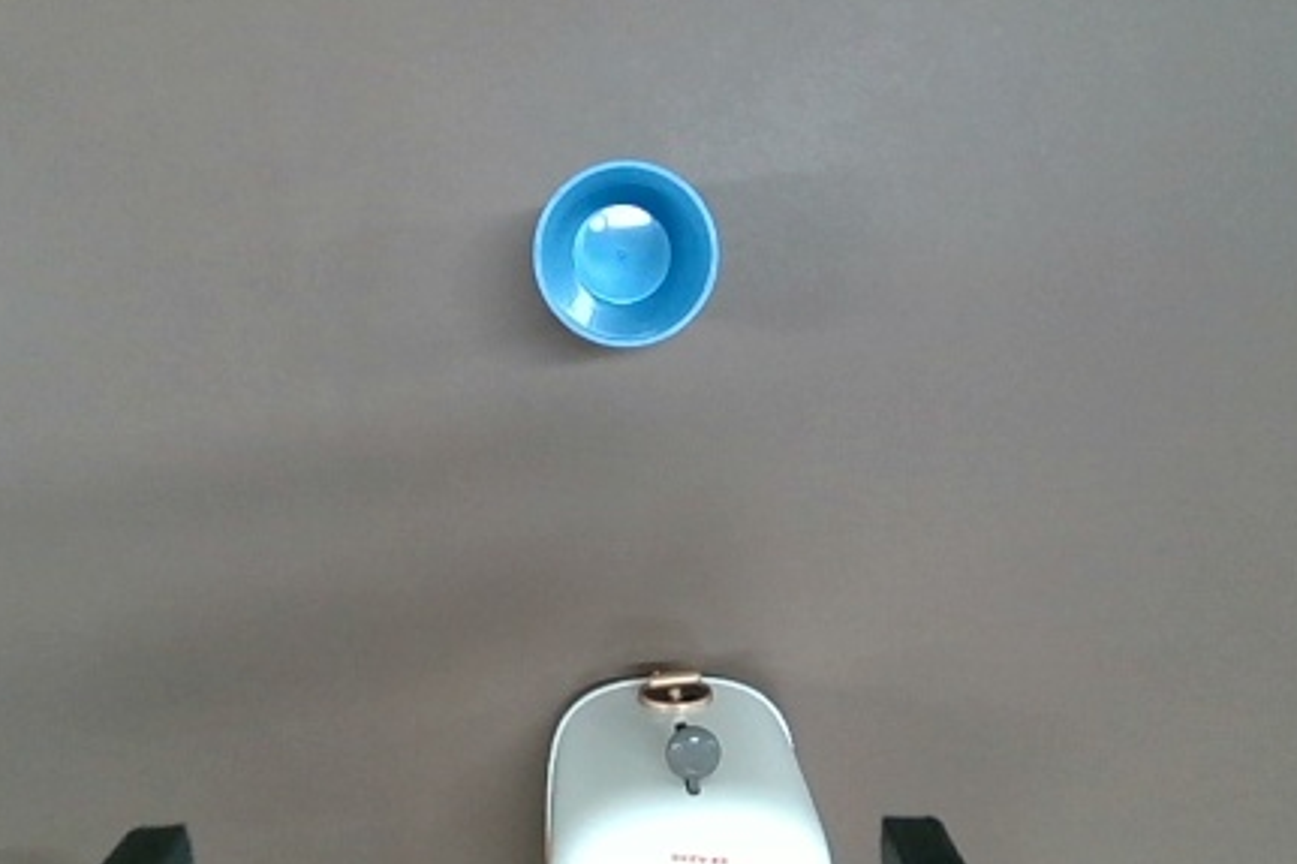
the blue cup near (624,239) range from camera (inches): 23.7
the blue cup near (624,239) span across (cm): 8.9
